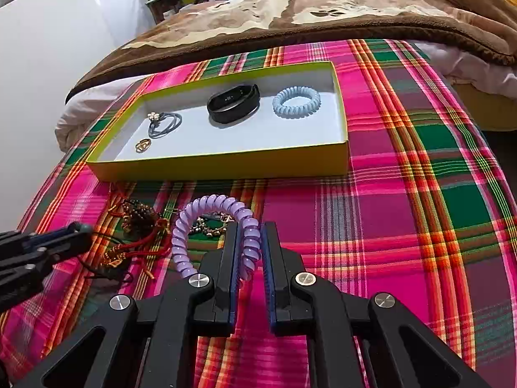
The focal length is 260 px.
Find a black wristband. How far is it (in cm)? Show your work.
Position in the image: (223, 112)
Endpoints: (209, 114), (259, 94)
Span in pixels = sqrt((259 - 209)**2 + (114 - 94)**2) = 54 px
Real span ~ 6.2 cm
Distance from the camera = focal length * real span / span in pixels = 260 * 6.2 / 54 = 29.9 cm
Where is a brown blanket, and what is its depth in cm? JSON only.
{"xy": [260, 20], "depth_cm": 85.4}
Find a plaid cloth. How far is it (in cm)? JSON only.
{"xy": [422, 221], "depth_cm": 14.6}
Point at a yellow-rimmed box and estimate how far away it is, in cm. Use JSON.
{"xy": [228, 155], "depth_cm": 19.9}
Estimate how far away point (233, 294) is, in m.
0.073
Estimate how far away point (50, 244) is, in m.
0.145
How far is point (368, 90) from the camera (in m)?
0.267
